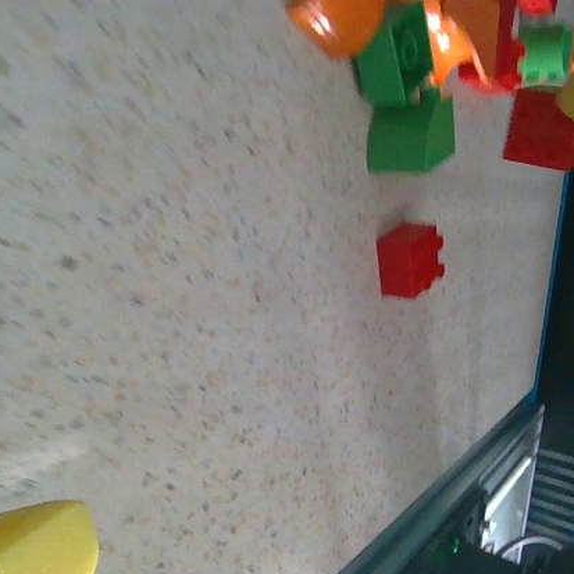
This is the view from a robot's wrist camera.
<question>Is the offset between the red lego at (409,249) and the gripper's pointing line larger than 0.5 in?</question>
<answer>yes</answer>
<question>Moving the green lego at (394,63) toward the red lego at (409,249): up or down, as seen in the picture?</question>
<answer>down</answer>
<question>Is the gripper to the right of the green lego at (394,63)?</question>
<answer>no</answer>
